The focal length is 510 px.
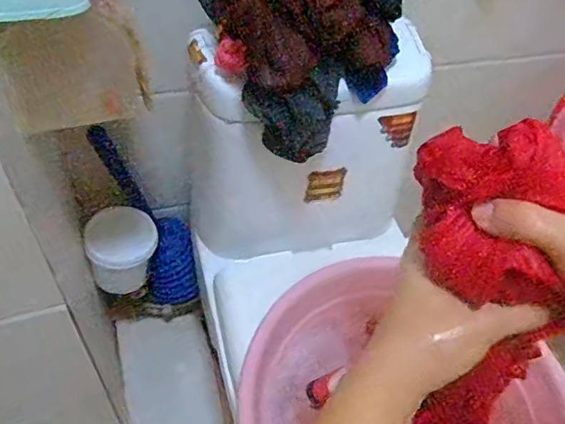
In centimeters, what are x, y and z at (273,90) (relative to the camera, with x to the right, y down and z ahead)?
(-1.2, -15.1, 62.9)

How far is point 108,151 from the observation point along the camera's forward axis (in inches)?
35.97

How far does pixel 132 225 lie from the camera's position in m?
0.965

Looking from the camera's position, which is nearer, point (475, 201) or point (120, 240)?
point (475, 201)

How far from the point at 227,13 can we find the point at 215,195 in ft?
1.166

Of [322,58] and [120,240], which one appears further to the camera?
[120,240]

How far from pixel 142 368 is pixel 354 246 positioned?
0.567 metres

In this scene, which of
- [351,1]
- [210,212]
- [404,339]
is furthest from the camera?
[210,212]

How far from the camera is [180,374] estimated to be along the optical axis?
47.78 inches

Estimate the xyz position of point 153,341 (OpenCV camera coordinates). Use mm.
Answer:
(-293, 293, 1176)

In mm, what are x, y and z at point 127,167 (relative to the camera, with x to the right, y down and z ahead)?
(-285, -82, 939)

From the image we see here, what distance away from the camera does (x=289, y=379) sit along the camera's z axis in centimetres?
62.9

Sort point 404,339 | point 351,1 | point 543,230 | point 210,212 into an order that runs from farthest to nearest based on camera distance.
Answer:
1. point 210,212
2. point 351,1
3. point 404,339
4. point 543,230

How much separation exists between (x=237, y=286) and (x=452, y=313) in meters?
0.516

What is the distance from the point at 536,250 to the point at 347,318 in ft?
1.297

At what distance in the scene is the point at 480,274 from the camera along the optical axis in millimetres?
344

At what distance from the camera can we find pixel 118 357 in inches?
45.94

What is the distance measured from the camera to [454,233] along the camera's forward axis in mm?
347

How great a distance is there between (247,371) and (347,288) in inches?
7.15

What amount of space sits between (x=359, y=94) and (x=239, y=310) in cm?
39.0

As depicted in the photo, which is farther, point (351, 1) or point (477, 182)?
point (351, 1)

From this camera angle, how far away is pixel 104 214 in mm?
926

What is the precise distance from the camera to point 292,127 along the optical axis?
0.641 m
